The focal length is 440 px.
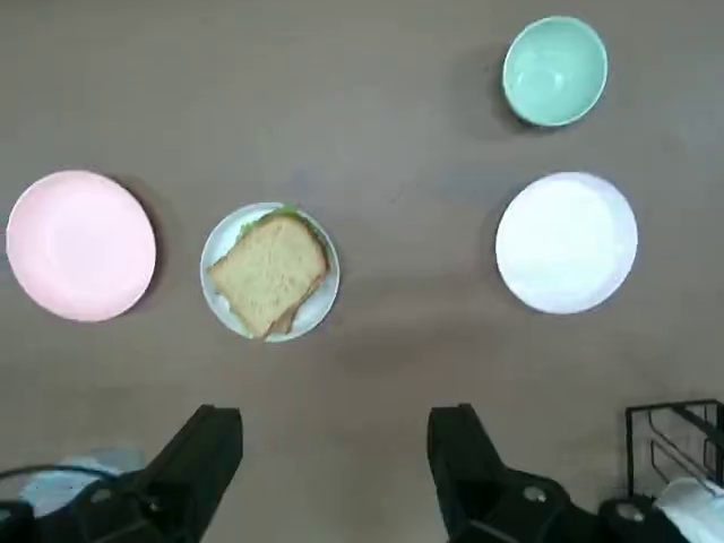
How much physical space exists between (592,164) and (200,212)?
52.5 cm

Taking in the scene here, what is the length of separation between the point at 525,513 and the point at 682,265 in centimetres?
64.5

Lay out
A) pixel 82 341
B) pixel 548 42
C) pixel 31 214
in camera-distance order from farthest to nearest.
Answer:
pixel 82 341 > pixel 31 214 > pixel 548 42

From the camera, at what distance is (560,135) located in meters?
0.567

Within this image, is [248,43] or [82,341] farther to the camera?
[82,341]

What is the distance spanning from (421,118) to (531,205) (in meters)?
0.183

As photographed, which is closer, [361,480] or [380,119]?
[380,119]

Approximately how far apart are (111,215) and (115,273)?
79 millimetres

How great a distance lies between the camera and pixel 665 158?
0.568 m

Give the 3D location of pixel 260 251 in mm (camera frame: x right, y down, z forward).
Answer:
(-127, -30, 531)

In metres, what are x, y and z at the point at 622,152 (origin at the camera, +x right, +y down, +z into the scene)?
(0.337, -0.162, 0.568)

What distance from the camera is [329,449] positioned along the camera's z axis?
25.20 inches

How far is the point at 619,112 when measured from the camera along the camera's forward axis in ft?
1.839

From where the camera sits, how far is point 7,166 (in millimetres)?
588

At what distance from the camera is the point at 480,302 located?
60.3 centimetres

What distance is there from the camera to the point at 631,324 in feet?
1.979

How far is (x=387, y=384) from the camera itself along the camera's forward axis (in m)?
0.623
